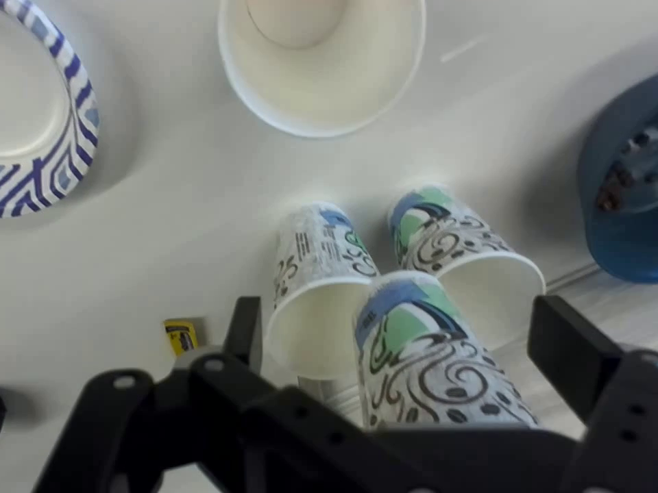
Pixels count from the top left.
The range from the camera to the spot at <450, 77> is 35.3 cm.
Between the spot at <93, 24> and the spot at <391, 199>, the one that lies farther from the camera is the spot at <391, 199>.
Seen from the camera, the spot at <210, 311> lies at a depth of 44.4 cm.
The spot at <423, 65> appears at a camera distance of 34.5 cm.
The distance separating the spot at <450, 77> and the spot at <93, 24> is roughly 23.3 cm.
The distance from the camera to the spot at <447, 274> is 33.0 cm.
